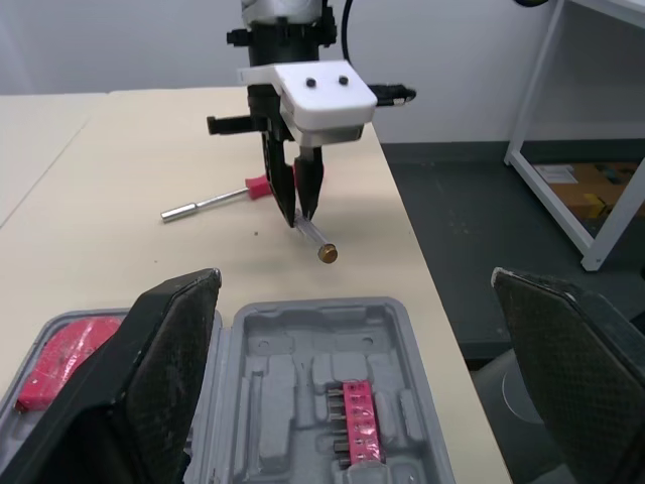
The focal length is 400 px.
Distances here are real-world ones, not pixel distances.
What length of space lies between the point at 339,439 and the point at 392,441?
29 millimetres

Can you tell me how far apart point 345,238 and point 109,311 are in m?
0.193

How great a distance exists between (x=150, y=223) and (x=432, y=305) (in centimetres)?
26.4

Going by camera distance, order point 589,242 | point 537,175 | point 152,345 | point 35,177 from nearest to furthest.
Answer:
point 152,345, point 35,177, point 589,242, point 537,175

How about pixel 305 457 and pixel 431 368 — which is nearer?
pixel 305 457

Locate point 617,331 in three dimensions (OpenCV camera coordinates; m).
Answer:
(0.048, 0.014, 0.065)

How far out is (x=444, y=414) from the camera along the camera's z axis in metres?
0.236

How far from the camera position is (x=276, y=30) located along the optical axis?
0.797 ft

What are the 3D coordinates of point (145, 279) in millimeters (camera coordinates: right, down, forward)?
(-145, 29, 317)

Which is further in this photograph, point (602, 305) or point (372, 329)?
point (372, 329)

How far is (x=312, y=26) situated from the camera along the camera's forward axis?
24.9cm

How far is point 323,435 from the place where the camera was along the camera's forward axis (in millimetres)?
219

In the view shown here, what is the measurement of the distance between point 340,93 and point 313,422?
0.585 ft

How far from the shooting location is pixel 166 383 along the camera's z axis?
0.220ft

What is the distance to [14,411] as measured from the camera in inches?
8.81

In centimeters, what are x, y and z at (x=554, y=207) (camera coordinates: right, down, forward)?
(83.8, -13.6, 144.4)

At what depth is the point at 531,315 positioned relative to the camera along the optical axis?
0.275ft

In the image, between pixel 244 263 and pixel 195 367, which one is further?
pixel 244 263

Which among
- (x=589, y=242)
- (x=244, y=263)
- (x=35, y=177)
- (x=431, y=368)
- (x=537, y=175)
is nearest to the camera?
(x=431, y=368)

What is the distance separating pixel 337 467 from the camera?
206 mm

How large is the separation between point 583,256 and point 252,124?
4.667ft

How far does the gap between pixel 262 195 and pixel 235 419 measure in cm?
23.6

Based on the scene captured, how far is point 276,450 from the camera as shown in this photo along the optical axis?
209 millimetres
